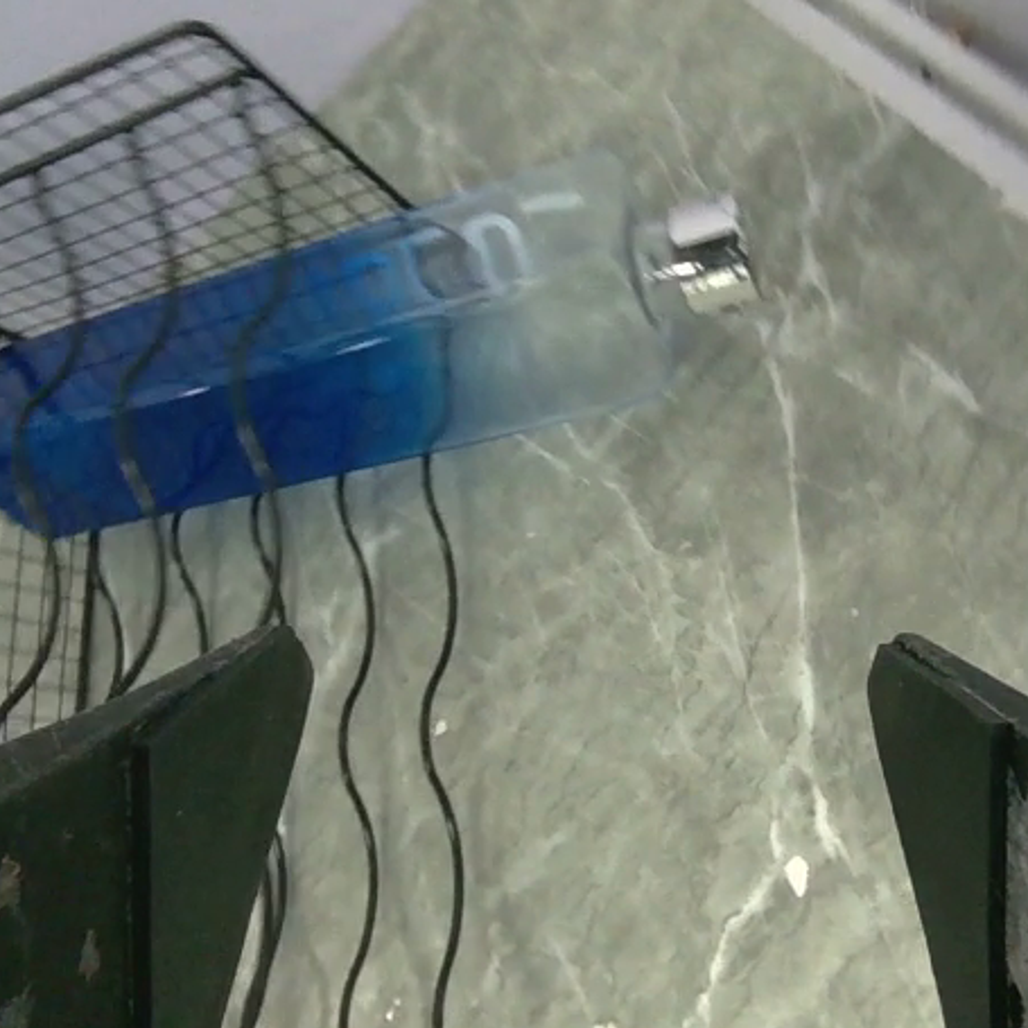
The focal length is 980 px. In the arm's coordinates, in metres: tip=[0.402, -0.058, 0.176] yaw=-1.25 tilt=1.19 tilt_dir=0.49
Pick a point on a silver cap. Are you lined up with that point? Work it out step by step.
Silver cap: at (710, 269)
Spot straight below the gripper: (818, 742)
Gap right in the image ≈ -0.011 m
Gap up in the image ≈ 0.129 m
Image right, in the arm's axes = (cos(yaw), sin(yaw)) = (cos(-1.25), sin(-1.25)) = (0.315, -0.949)
Image up, in the arm's axes = (-sin(yaw), cos(yaw)) = (0.949, 0.315)
Move = gap right × image right + gap up × image up = -0.011 × (0.315, -0.949) + 0.129 × (0.949, 0.315) = (0.119, 0.051) m
New position = tip + move = (0.402, -0.058) + (0.119, 0.051) = (0.521, -0.007) m
Length of the move = √(0.119² + 0.051²) = 0.129 m
Lined up (within 0.02 m)? 0.129 ≥ 0.02, so no
